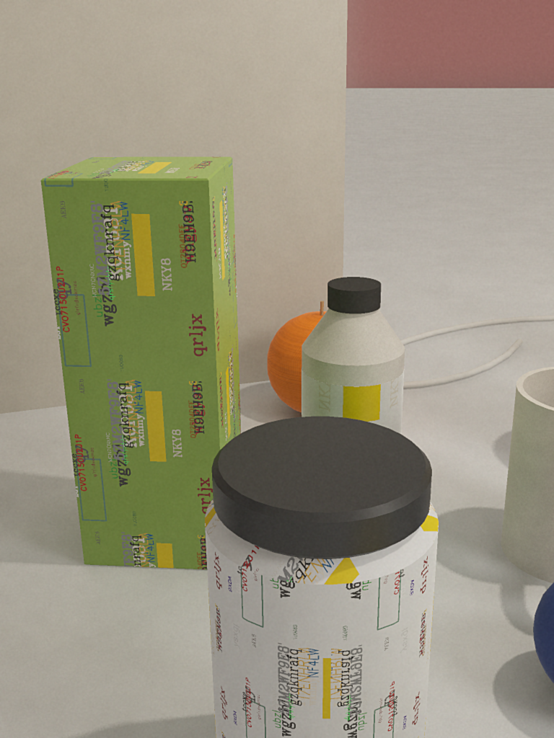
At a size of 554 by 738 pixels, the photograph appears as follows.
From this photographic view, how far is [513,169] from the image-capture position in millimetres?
1723

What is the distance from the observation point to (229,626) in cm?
25.5

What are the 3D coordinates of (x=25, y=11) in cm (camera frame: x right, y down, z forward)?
(-15.8, -22.5, 52.9)

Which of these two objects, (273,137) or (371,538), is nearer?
(371,538)

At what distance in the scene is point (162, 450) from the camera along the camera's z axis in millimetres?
406

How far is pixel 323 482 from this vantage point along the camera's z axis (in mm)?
246

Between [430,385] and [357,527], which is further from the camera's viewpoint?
[430,385]

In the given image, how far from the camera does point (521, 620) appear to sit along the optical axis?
38.9cm

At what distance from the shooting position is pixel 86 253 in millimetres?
373

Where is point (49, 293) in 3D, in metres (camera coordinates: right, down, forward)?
(-0.161, -0.053, 0.595)

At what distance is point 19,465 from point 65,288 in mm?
199

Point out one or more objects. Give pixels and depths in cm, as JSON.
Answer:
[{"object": "jar", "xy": [321, 581], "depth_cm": 23.4}]

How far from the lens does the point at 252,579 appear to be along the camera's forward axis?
240mm

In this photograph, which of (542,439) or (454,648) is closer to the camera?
(454,648)

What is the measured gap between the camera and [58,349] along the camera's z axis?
0.611 m

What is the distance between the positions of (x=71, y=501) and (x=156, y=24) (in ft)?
1.028

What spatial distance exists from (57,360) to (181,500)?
239mm

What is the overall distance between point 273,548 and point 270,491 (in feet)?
0.052
